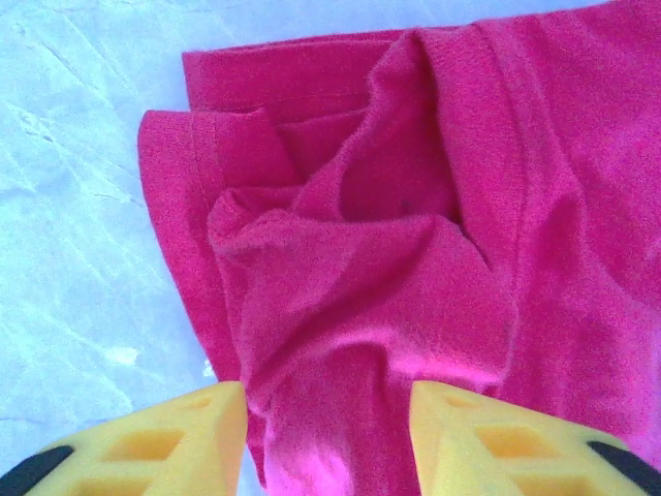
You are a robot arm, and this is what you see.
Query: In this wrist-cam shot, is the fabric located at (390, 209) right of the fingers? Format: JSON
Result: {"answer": true}
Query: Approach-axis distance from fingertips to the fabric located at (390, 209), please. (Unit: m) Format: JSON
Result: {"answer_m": 0.049}
